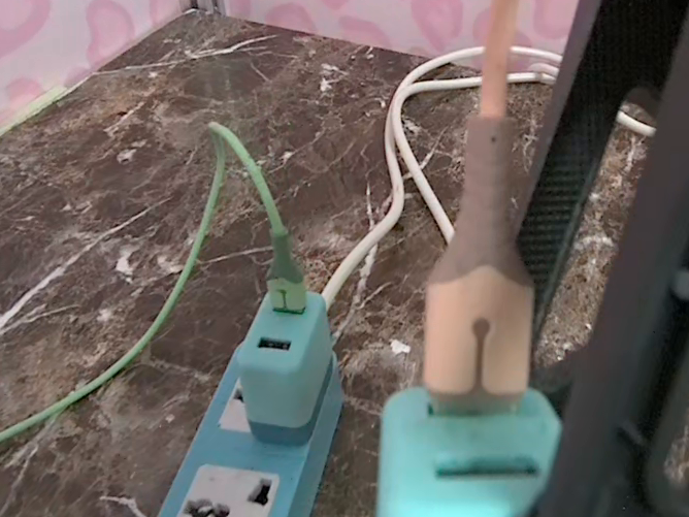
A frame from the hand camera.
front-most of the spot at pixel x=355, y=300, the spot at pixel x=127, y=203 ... spot at pixel x=355, y=300
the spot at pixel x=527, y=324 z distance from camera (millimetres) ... 89
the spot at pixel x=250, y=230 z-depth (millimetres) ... 458
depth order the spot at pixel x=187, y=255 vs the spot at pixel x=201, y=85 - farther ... spot at pixel x=201, y=85
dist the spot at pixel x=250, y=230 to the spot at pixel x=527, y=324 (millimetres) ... 378
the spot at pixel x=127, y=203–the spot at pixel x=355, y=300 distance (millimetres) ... 172
